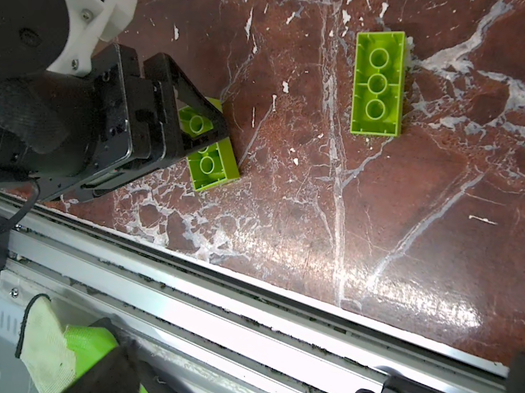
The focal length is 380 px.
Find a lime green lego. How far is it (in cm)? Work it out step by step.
Location: (381, 46)
Opposite edges: (354, 81), (403, 84)
Size in pixels = √((403 − 354)² + (84 − 81)²) = 49 px
Actual size ≈ 3.3 cm
Depth = focal length × actual size ÷ size in pixels = 380 × 3.3 ÷ 49 = 25.6 cm
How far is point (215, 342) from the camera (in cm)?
32.6
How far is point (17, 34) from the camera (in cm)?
12.7
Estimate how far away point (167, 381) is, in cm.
33.2
